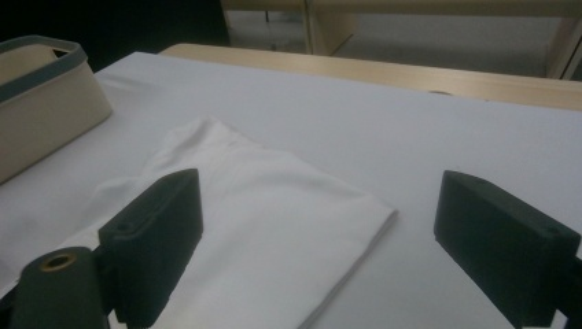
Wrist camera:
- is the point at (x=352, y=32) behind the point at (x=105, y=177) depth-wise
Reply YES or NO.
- YES
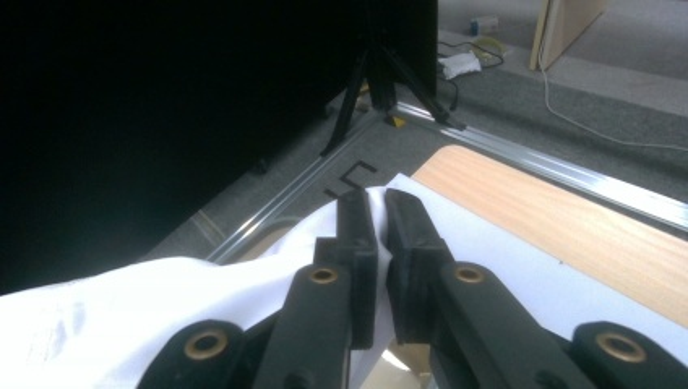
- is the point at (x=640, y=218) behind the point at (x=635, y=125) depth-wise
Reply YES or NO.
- NO
